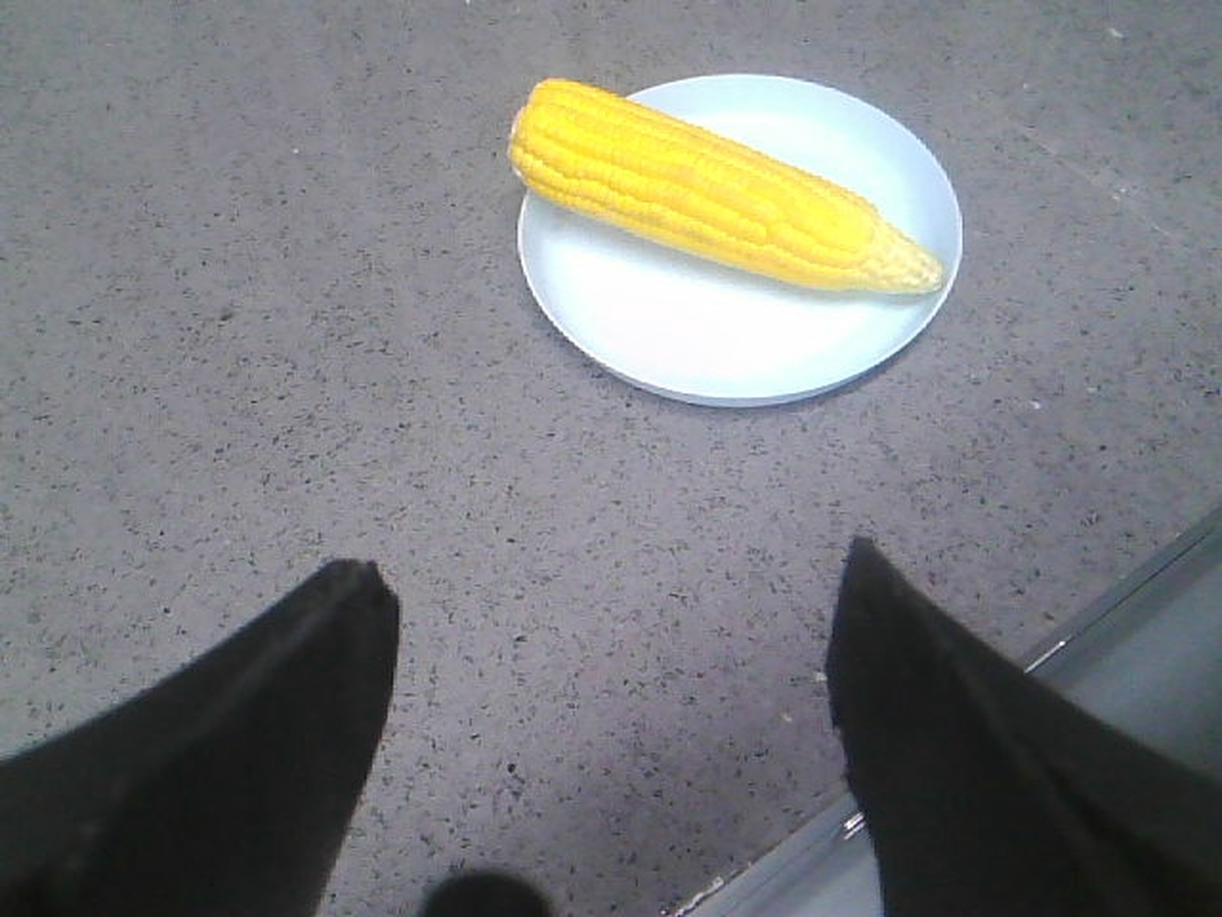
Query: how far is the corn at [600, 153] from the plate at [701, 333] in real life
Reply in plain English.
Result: About 0.082 metres, straight-line.
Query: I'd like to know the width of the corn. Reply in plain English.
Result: I'd say 0.046 metres.
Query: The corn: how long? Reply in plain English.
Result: 0.180 metres end to end.
